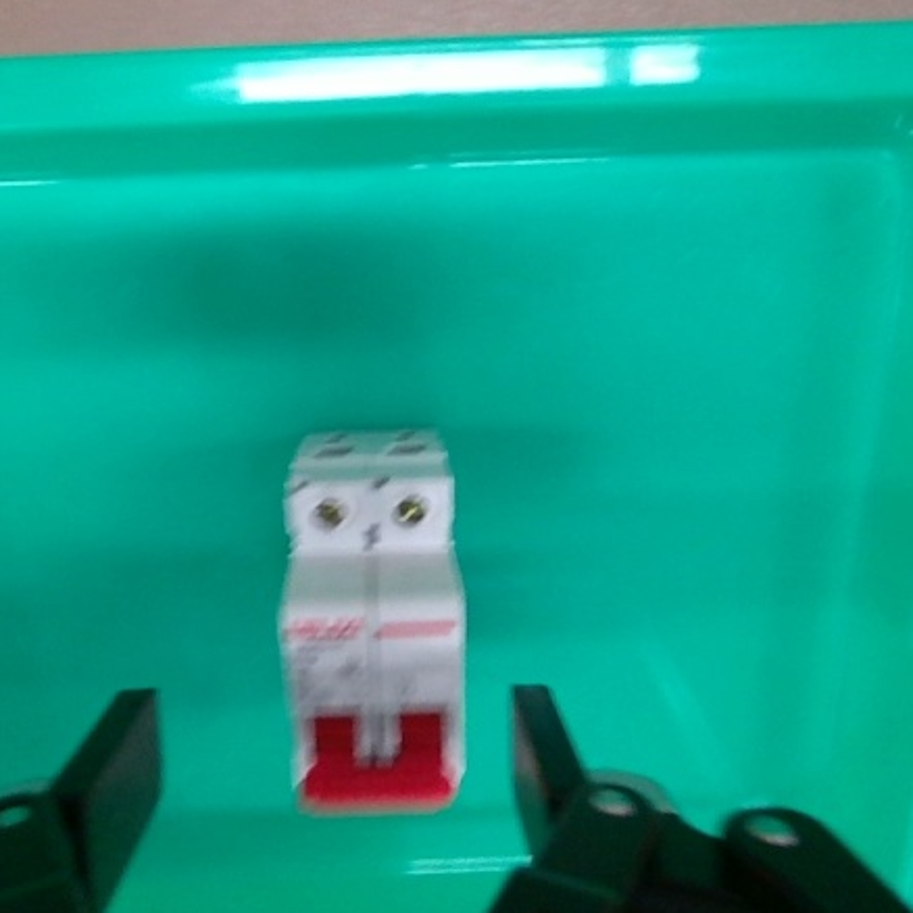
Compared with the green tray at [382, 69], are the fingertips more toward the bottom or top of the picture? bottom
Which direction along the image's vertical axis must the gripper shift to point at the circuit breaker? up
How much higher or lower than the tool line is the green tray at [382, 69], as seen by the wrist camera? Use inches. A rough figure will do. up 5
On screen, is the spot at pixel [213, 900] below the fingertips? yes
